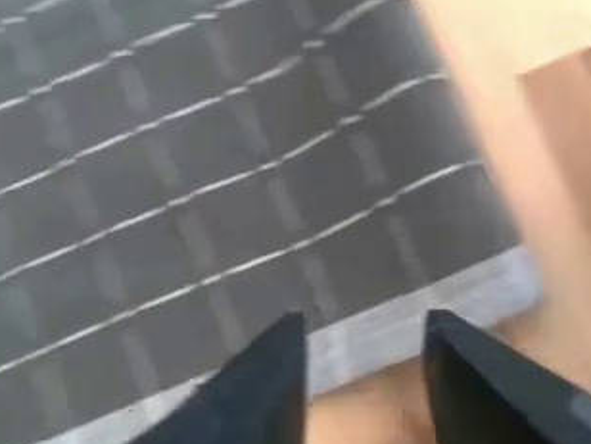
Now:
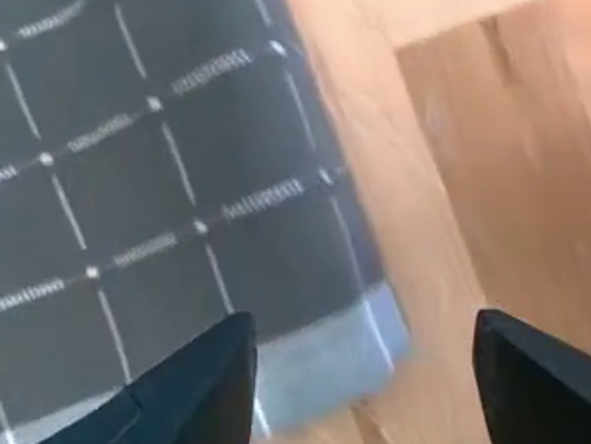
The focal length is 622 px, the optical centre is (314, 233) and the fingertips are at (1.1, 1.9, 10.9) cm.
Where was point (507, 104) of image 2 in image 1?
out of view
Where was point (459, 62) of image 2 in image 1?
[568, 82]
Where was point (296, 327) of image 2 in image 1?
[461, 267]
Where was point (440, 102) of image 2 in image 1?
[557, 112]
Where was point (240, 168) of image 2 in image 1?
[415, 156]
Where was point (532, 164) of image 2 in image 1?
out of view
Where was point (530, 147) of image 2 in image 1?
out of view
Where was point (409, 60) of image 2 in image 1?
[531, 82]
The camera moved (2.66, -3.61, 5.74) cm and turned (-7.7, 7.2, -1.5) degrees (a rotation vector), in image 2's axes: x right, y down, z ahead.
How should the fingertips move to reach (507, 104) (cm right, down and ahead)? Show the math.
Match in image 1: out of view, so can't triangulate
Depth by eye ≈ 16.4 cm
Right of the camera = (x − centre x) × depth ÷ focal length = (507 − 314) × 16.4 ÷ 622 = 5.1 cm
Down from the camera = (y − centre y) × depth ÷ focal length = (104 − 233) × 16.4 ÷ 622 = -3.4 cm
From the fingertips = (right, down, depth) − fingertips = (5.1, -3.4, 16.4) − (1.1, 1.9, 10.9) = (4.0, -5.3, 5.5) cm
Is that point where the fingertips would close? no
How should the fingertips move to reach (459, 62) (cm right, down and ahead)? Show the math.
Match in image 1: (568, 82)
Lens distortion: small
Corrected for the turn = (568, 82) rotated by (7.7, -7.2, 1.5) degrees = (494, 4)
Parallax in y = 4 − 62 = -58 px
Pixels from centre = 4 − 233 = -229 px
Depth = (focal length × move down − pixels from centre × move ahead) ÷ parallax = (622 × (-3.61) − (-229) × 5.74) ÷ (-58) = (-2245.42 − (-1314.46)) ÷ (-58) = -930.96 ÷ (-58) = 16.1 cm
Right of the camera = (x − centre x) × depth ÷ focal length = (459 − 314) × 16.1 ÷ 622 = 3.8 cm
Down from the camera = (y − centre y) × depth ÷ focal length = (62 − 233) × 16.1 ÷ 622 = -4.4 cm
From the fingertips = (right, down, depth) − fingertips = (3.8, -4.4, 16.1) − (1.1, 1.9, 10.9) = (2.7, -6.3, 5.2) cm
Is that point where the fingertips would close? no
